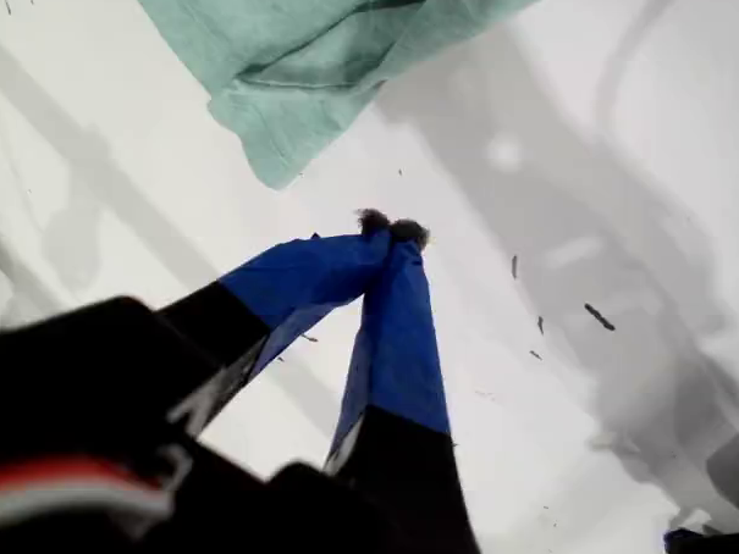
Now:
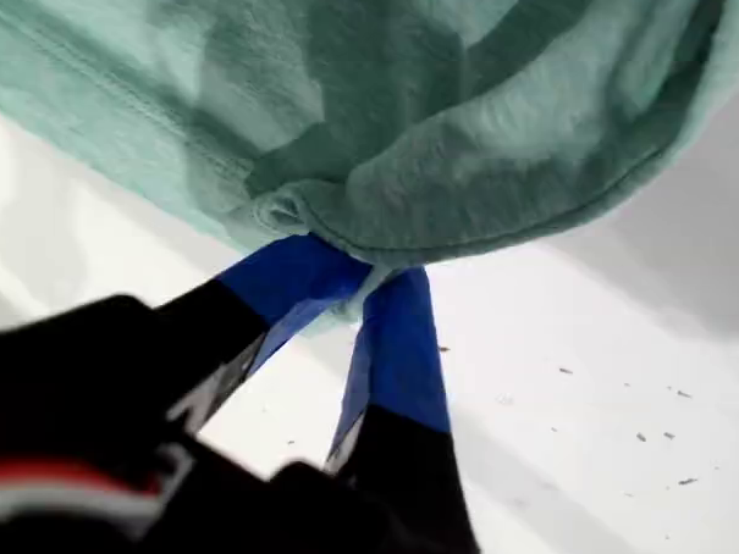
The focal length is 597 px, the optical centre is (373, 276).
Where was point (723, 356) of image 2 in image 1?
[473, 360]
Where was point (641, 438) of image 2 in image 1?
hidden
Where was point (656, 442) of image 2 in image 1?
hidden
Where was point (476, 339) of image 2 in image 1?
[344, 340]
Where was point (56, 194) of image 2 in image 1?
[93, 215]
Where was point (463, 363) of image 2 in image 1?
[336, 356]
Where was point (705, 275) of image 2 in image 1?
[458, 307]
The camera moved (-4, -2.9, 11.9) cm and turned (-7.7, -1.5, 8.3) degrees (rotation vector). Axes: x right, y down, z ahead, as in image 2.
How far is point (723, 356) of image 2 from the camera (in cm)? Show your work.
Same point in image 1: (473, 360)
Lens distortion: small
Corrected for the turn = (473, 360) rotated by (7.7, 1.5, -8.3) degrees = (494, 263)
Disparity in x = 494 − 723 = -229 px
Pixels from centre = 494 − 373 = 121 px
Depth = (focal length × move right − pixels from centre × move ahead) / disparity = (597 × (-4) − 121 × 11.9) / (-229) = (-2388 − 1439.9) / (-229) = -3827.9 / (-229) = 16.7 cm
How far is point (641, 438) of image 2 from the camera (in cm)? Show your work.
Same point in image 1: hidden, so can't triangulate
Depth ≈ 20.1 cm
